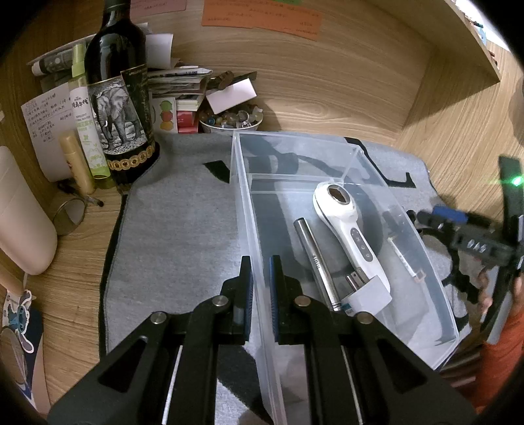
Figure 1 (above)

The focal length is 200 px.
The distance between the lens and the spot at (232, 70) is 12 in.
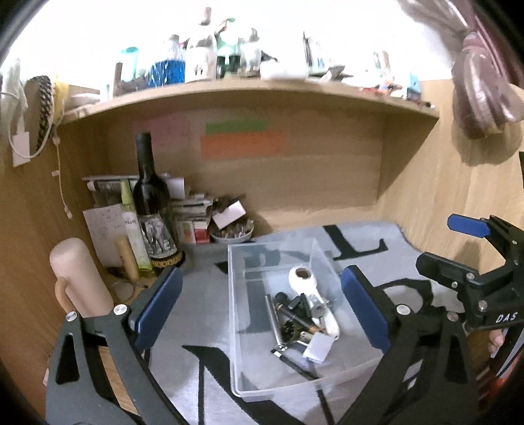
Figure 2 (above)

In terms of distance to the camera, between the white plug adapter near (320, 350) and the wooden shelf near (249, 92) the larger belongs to the wooden shelf.
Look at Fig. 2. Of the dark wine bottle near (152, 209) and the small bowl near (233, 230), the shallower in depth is the dark wine bottle.
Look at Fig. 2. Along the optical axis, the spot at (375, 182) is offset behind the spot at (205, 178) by 3 in.
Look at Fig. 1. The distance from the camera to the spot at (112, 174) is 8 in.
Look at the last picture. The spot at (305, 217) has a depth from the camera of 23 in.
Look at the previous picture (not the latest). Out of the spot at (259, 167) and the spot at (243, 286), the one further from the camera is the spot at (259, 167).
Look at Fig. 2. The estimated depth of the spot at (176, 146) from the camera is 18 in.
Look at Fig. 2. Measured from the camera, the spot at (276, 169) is 20 in away.
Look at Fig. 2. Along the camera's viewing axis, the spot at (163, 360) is 8 in out.
